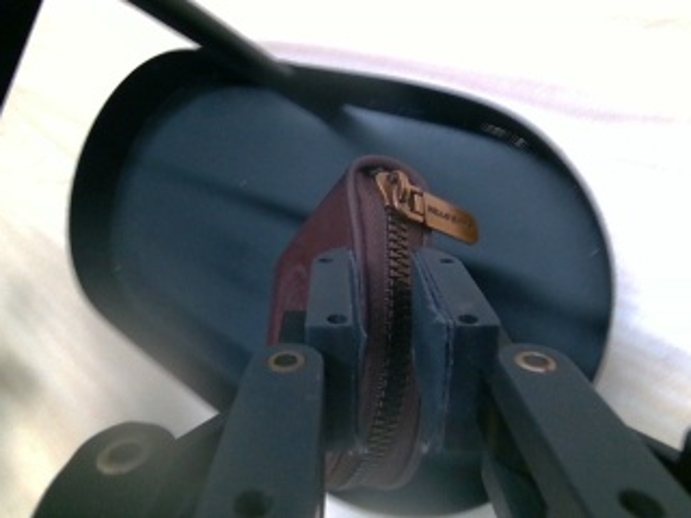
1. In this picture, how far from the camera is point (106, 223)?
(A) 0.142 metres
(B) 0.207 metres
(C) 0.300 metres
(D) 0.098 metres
C
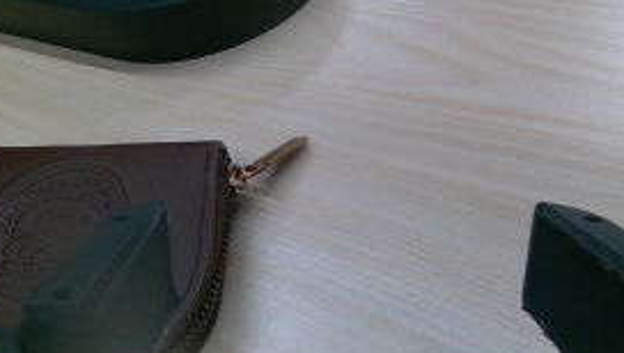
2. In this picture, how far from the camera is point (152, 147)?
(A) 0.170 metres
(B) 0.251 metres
A
